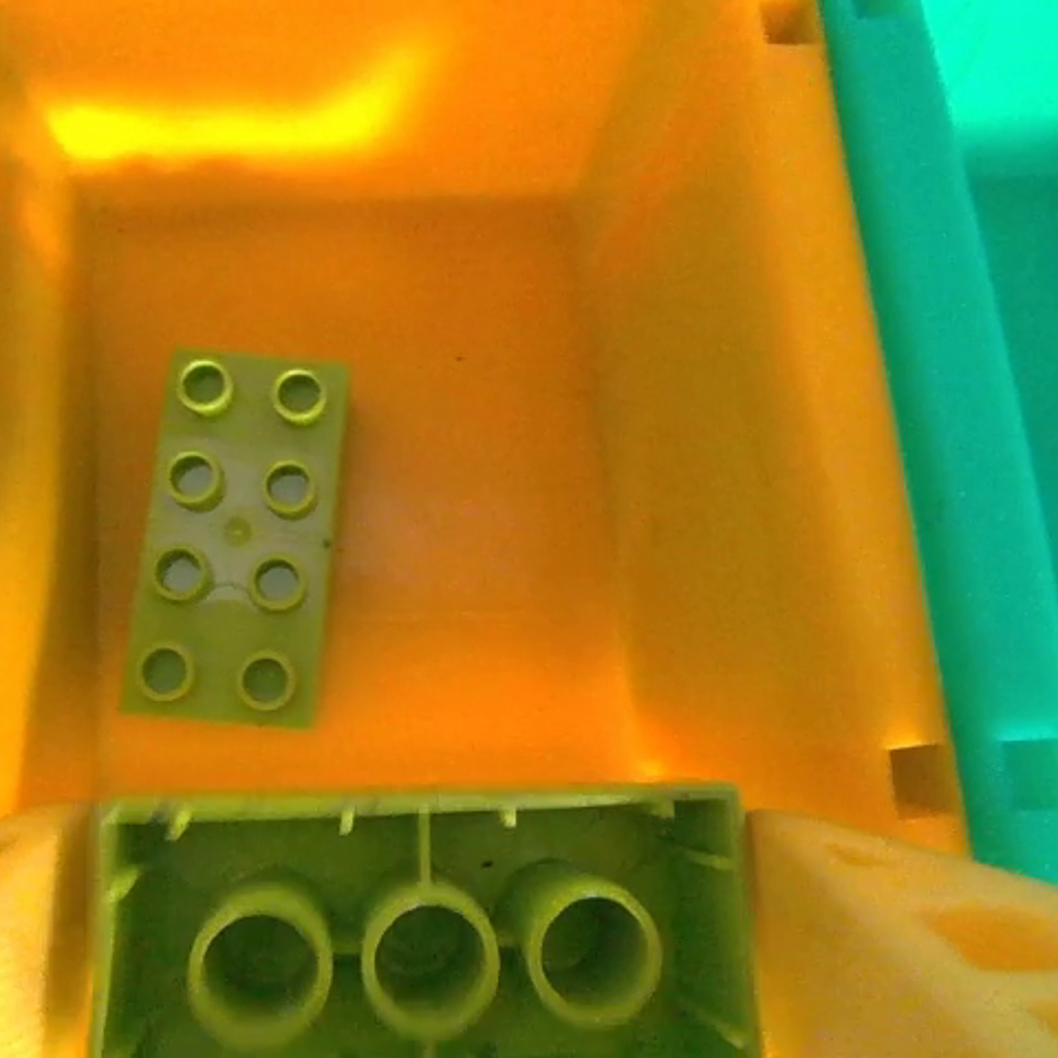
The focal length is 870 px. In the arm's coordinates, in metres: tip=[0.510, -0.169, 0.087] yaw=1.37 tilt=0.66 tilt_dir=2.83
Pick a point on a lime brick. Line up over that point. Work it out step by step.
Lime brick: pixel (428, 871)
Going straight down, the gripper lands at: (420, 852)
Gap right in the image ≈ 0.000 m
Gap up in the image ≈ 0.000 m
Image right, in the arm's axes = (cos(yaw), sin(yaw)) = (cos(1.37), sin(1.37)) = (0.199, 0.980)
Image up, in the arm's axes = (-sin(yaw), cos(yaw)) = (-0.980, 0.199)
Move = gap right × image right + gap up × image up = 0.000 × (0.199, 0.980) + 0.000 × (-0.980, 0.199) = (0.000, 0.000) m
Target = tip + move = (0.510, -0.169) + (0.000, 0.000) = (0.510, -0.169) m
Distance to move = √(0.000² + 0.000²) = 0.000 m
Lined up to begin with (within 0.02 m)? 0.000 < 0.02, so yes
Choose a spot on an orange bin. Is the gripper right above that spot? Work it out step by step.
Orange bin: pixel (726, 441)
Going straight down, the gripper lands at: (420, 852)
Gap right in the image ≈ 0.043 m
Gap up in the image ≈ 0.051 m
Image right, in the arm's axes = (cos(yaw), sin(yaw)) = (cos(1.37), sin(1.37)) = (0.199, 0.980)
Image up, in the arm's axes = (-sin(yaw), cos(yaw)) = (-0.980, 0.199)
Move = gap right × image right + gap up × image up = 0.043 × (0.199, 0.980) + 0.051 × (-0.980, 0.199) = (-0.041, 0.052) m
Target = tip + move = (0.510, -0.169) + (-0.041, 0.052) = (0.469, -0.117) m
Distance to move = √((-0.041)² + 0.052²) = 0.066 m
Lined up (within 0.02 m)? 0.066 ≥ 0.02, so no
